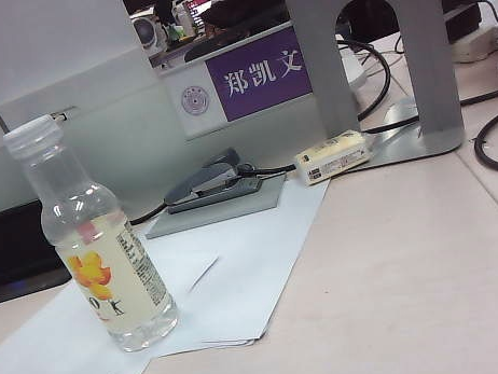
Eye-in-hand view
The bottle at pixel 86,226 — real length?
0.201 metres
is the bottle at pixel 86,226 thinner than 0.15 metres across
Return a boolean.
True
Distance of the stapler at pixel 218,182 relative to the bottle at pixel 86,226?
0.293 metres
